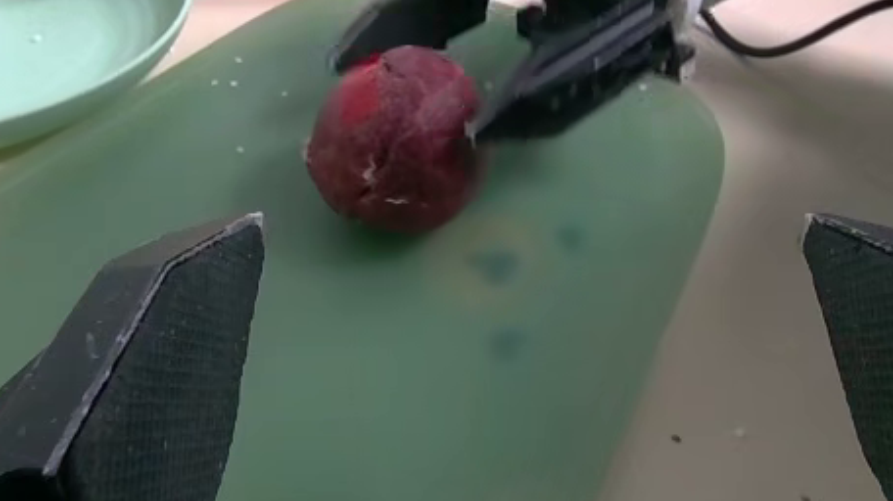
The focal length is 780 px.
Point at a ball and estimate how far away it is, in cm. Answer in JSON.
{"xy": [392, 159], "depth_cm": 22.3}
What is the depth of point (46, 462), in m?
0.056
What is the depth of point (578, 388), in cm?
21.9
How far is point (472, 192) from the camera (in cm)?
24.2
